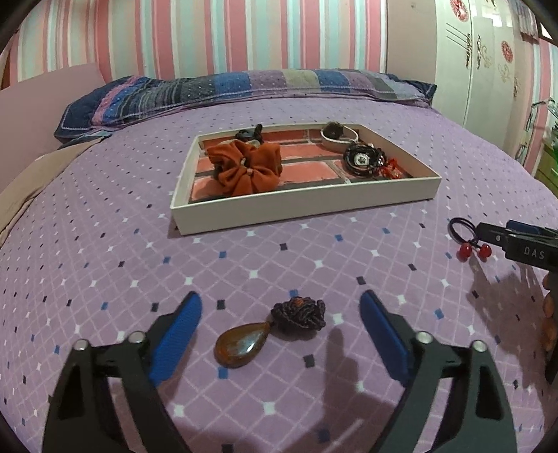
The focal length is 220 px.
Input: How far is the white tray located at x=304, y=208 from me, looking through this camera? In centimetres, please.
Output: Depth: 22.0 centimetres.
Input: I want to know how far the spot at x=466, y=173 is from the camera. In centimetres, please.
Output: It's 33.6 centimetres away.
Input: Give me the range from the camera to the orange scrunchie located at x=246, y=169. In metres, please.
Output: 0.233 metres from the camera.
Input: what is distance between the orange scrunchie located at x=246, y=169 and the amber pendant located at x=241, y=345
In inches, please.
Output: Around 6.9 inches.
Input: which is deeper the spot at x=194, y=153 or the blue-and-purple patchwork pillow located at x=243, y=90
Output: I'd go with the blue-and-purple patchwork pillow located at x=243, y=90.
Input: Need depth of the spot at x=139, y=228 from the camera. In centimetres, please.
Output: It's about 22.0 centimetres away.
